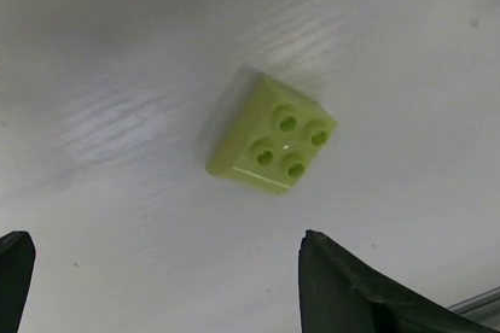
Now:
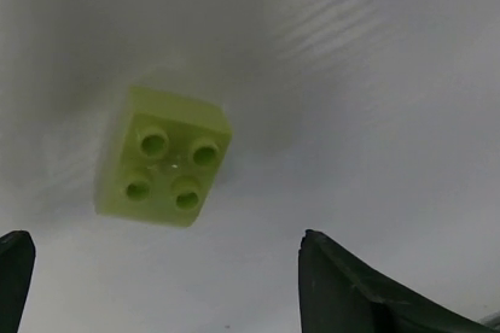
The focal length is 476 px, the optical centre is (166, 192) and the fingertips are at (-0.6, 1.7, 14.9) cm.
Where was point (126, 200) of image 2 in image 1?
[254, 164]
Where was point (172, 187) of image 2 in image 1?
[287, 159]
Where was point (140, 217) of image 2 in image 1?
[251, 180]
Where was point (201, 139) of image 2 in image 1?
[317, 125]
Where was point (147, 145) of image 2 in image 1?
[283, 124]
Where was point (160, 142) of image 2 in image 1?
[292, 123]
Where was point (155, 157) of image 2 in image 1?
[288, 133]
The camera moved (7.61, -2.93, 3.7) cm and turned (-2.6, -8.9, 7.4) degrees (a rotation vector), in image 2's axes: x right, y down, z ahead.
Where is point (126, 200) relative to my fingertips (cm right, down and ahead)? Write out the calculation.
In image 1: (254, 164)
Lens distortion: small
Without the rotation = (254, 164) rotated by (2.6, 8.9, -7.4) degrees = (328, 124)
Disparity in x = 328 - 126 = 202 px
Pixels from centre = 328 - 166 = 162 px
Depth = (focal length * move right - pixels from centre * move ahead) / disparity = (476 * 7.61 - 162 * 3.7) / 202 = (3622.36 - 599.4) / 202 = 3022.96 / 202 = 15.0 cm
Right of the camera = (x - centre x) * depth / focal length = (126 - 166) * 15.0 / 476 = -1.3 cm
Down from the camera = (y - centre y) * depth / focal length = (200 - 192) * 15.0 / 476 = 0.3 cm
From the fingertips = (right, down, depth) - fingertips = (-1.3, 0.3, 15.0) - (-0.6, 1.7, 14.9) = (-0.7, -1.4, 0.1) cm
Between the fingers? maybe
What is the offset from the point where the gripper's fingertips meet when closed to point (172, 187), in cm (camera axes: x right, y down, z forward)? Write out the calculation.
In image 1: (287, 159)
Lens distortion: small
Without the rotation = (287, 159) rotated by (2.6, 8.9, -7.4) degrees = (363, 114)
Disparity in x = 363 - 172 = 191 px
Pixels from centre = 363 - 166 = 197 px
Depth = (focal length * move right - pixels from centre * move ahead) / disparity = (476 * 7.61 - 197 * 3.7) / 191 = (3622.36 - 728.9) / 191 = 2893.46 / 191 = 15.1 cm
Right of the camera = (x - centre x) * depth / focal length = (172 - 166) * 15.1 / 476 = 0.2 cm
Down from the camera = (y - centre y) * depth / focal length = (187 - 192) * 15.1 / 476 = -0.2 cm
From the fingertips = (right, down, depth) - fingertips = (0.2, -0.2, 15.1) - (-0.6, 1.7, 14.9) = (0.8, -1.9, 0.2) cm
Between the fingers? no
